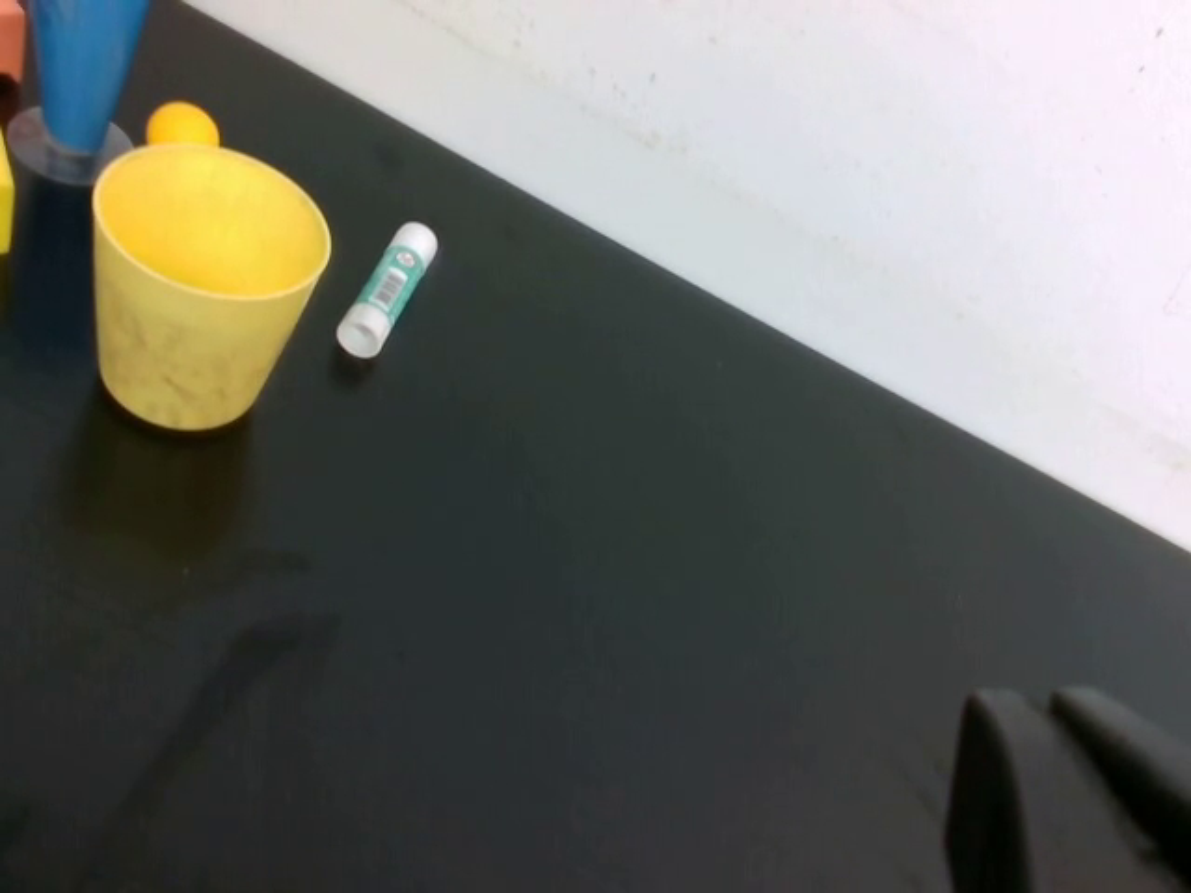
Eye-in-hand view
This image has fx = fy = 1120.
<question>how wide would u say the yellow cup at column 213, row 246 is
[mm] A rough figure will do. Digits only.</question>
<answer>73</answer>
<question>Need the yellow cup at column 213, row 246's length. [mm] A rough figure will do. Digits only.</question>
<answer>105</answer>
